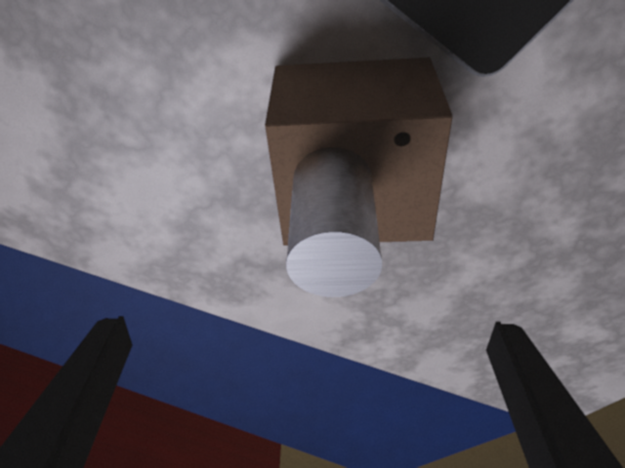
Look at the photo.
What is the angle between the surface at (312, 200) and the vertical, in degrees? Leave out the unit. 0
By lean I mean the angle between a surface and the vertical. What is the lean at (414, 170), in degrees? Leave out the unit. 90
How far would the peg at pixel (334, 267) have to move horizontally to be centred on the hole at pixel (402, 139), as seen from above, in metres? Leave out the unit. 0.030
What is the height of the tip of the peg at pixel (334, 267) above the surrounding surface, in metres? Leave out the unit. 0.044
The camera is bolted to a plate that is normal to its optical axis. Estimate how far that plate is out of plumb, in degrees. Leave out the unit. 46
